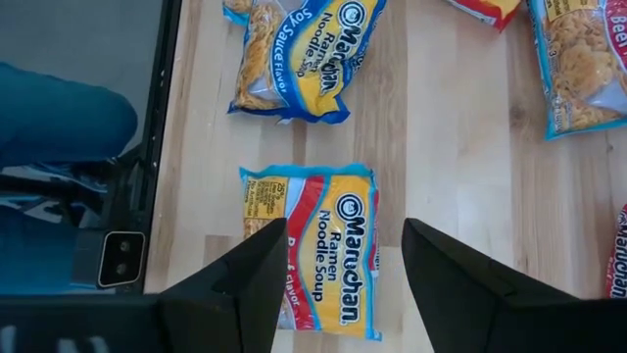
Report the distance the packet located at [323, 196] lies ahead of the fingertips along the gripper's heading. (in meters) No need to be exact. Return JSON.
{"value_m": 0.13}
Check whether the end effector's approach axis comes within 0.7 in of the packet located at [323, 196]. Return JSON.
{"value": false}
